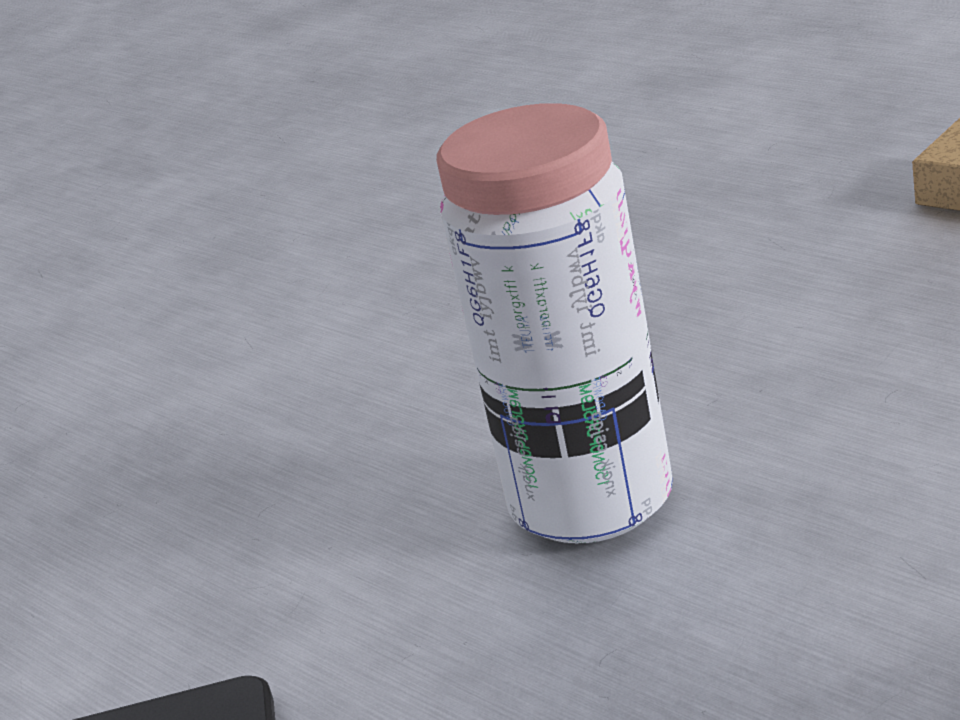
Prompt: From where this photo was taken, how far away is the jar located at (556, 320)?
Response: 57.1 cm

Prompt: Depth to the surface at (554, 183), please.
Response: 55.1 cm

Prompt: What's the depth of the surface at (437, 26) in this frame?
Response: 113.5 cm

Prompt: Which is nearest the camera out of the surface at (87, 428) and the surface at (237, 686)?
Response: the surface at (237, 686)

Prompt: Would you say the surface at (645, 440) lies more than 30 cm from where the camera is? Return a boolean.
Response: true

